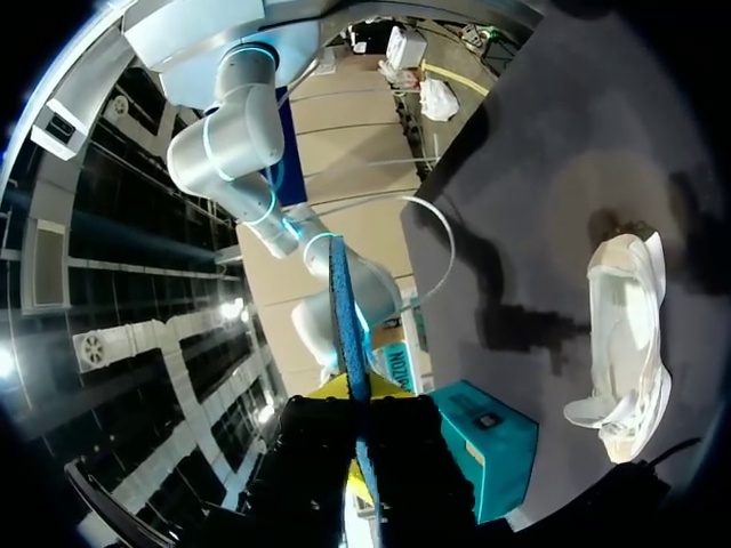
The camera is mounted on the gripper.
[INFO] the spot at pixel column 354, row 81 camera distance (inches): 80
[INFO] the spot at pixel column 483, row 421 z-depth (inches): 17
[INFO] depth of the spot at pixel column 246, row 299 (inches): 276
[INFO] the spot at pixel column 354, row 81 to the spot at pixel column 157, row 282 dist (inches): 208
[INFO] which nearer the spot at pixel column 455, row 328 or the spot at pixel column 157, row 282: spot at pixel column 455, row 328
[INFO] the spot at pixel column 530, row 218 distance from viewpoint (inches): 13
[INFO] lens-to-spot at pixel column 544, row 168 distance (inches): 10
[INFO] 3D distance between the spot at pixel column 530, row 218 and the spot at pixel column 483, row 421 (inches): 17
